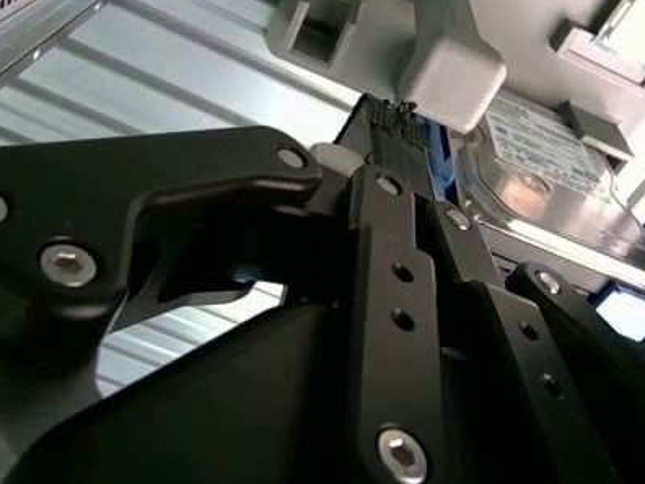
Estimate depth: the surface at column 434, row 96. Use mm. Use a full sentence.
In camera coordinates, the surface at column 434, row 96 has a depth of 217 millimetres.
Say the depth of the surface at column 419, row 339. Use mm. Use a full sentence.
Measured from the camera, the surface at column 419, row 339 is 84 millimetres away.
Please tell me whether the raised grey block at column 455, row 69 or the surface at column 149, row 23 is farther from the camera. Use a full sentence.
As for the raised grey block at column 455, row 69 and the surface at column 149, row 23, the farther away is the surface at column 149, row 23.
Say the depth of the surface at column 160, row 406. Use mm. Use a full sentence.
Along the camera's viewing axis, the surface at column 160, row 406 is 68 millimetres out.
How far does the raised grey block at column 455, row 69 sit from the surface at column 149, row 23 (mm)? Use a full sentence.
The surface at column 149, row 23 and the raised grey block at column 455, row 69 sit about 216 millimetres from each other.
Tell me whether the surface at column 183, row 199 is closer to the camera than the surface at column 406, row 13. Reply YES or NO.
YES
